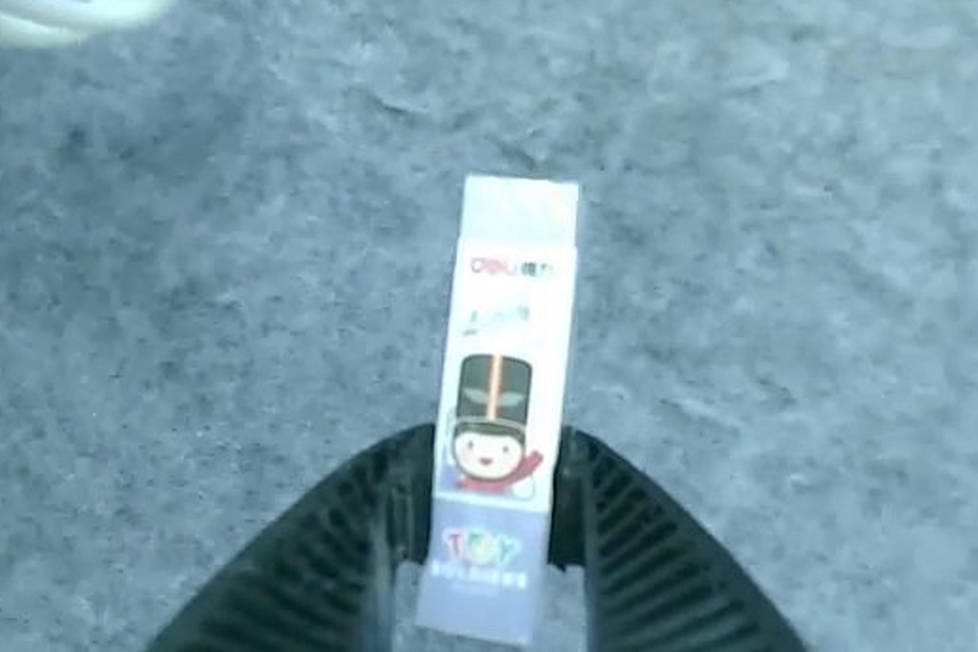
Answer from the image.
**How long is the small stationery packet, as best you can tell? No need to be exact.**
64 millimeters

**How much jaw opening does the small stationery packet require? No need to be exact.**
17 millimeters

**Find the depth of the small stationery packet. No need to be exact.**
120 millimeters

